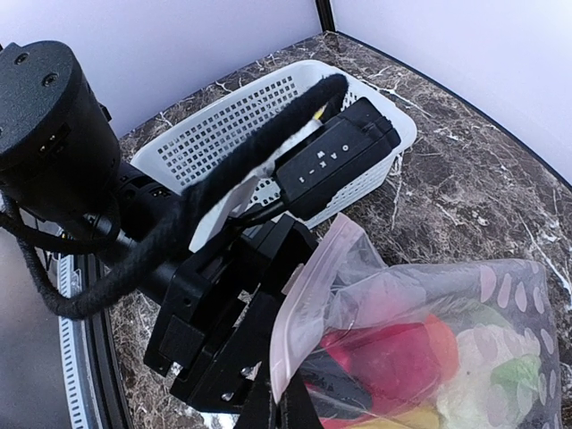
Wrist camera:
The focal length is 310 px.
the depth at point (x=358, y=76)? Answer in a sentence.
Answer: Along the camera's viewing axis, point (x=358, y=76) is 575 mm out.
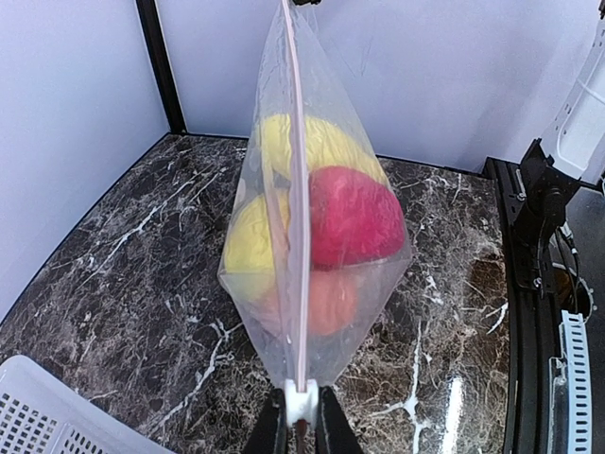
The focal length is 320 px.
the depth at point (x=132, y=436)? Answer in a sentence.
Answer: Along the camera's viewing axis, point (x=132, y=436) is 266 mm out.
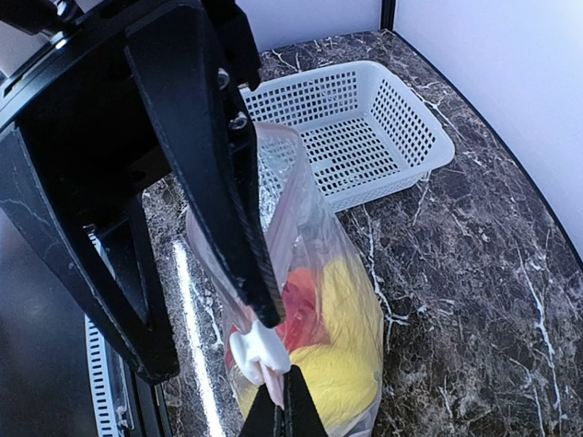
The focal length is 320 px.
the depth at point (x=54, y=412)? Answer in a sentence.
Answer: Along the camera's viewing axis, point (x=54, y=412) is 342 mm out.
